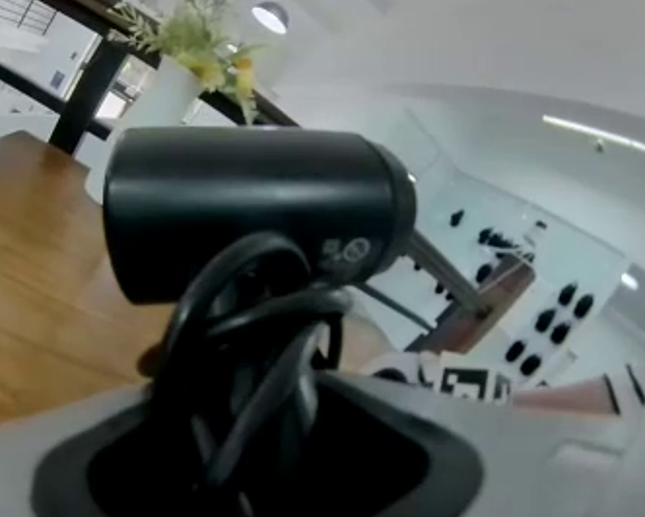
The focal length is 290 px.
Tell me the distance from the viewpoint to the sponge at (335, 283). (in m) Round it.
Not visible.

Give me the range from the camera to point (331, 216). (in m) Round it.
0.11

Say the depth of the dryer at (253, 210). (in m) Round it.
0.10

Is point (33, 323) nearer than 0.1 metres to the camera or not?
No.

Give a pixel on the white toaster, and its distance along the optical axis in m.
White toaster not visible.

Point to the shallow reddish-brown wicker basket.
Not in view.

